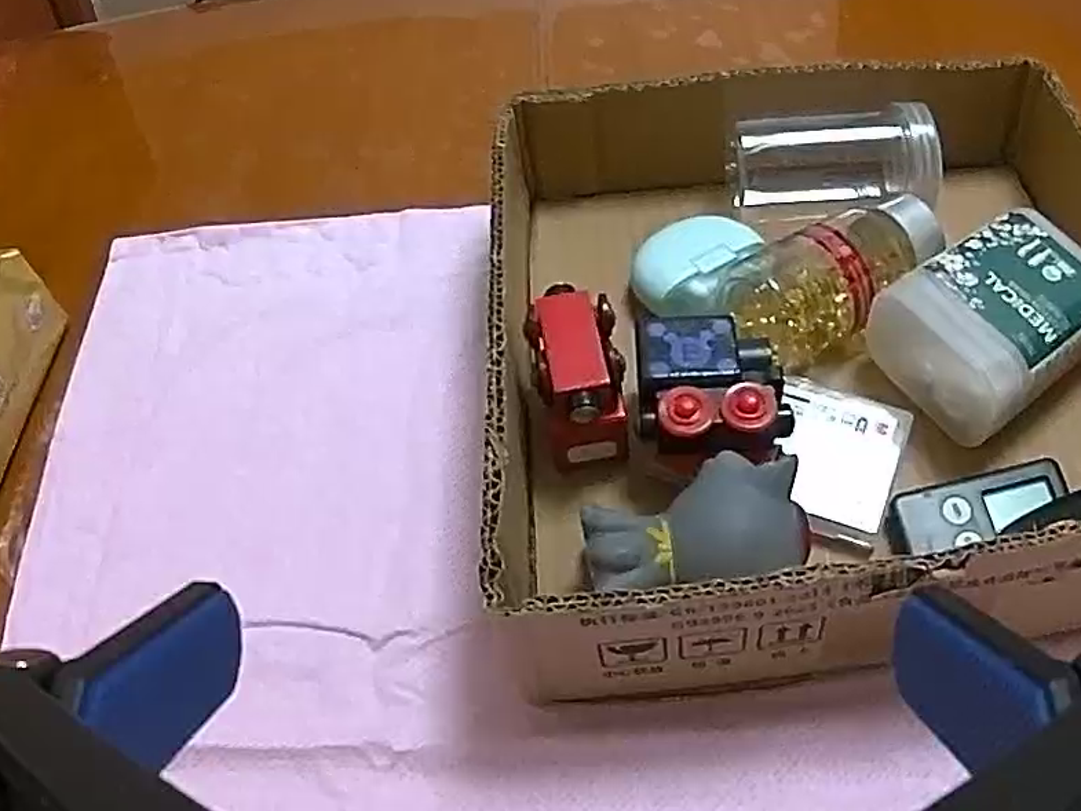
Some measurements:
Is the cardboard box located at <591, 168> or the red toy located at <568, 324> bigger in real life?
The cardboard box.
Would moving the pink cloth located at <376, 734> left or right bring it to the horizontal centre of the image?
Right.
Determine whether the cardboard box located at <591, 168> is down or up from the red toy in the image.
Up.
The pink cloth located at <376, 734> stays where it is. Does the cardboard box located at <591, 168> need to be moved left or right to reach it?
Left.
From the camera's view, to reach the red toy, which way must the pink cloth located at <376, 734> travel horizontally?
Right.
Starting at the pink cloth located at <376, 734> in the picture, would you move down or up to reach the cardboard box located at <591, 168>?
Up.
